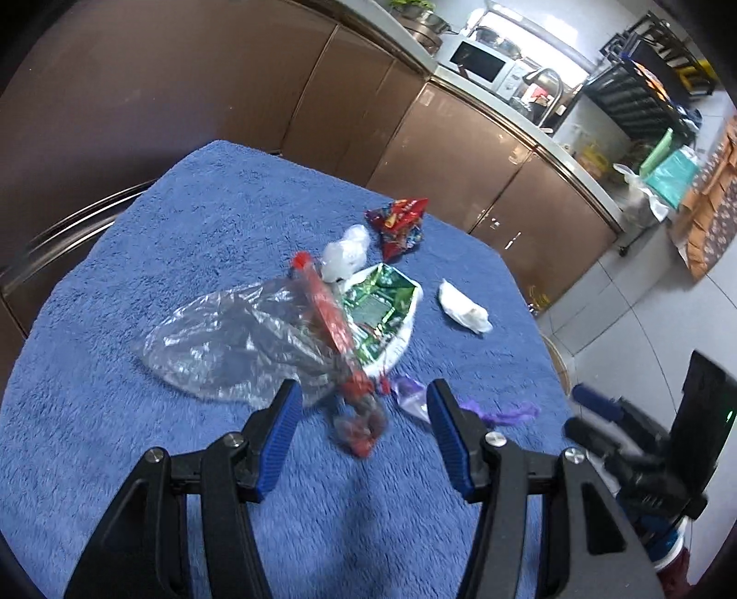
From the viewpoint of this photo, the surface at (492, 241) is 98 centimetres away.
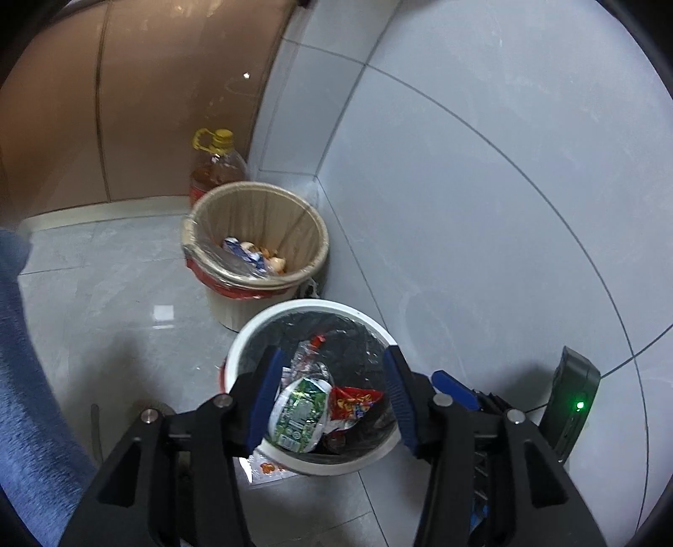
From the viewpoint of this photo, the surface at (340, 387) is 40 centimetres away.
